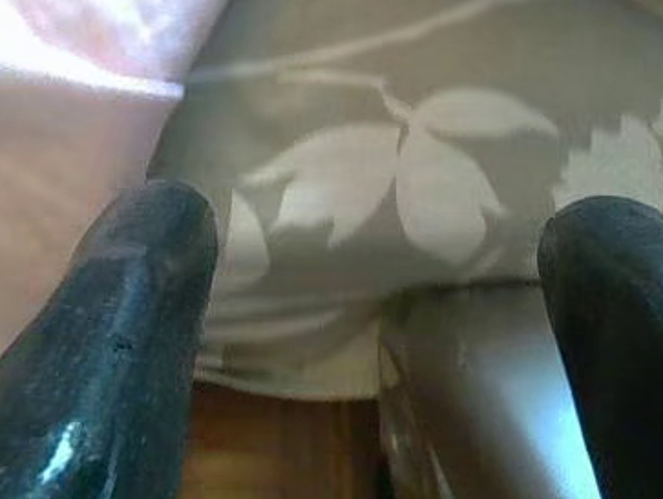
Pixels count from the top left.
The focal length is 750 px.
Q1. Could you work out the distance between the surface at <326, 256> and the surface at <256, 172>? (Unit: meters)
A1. About 0.036 m

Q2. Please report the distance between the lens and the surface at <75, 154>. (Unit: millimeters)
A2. About 180 mm

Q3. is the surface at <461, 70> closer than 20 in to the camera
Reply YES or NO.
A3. YES

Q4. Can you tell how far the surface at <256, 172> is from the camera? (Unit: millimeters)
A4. About 219 mm

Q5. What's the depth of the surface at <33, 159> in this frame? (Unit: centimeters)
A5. About 17.8 cm

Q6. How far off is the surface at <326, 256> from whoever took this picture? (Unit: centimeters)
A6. About 23.6 cm

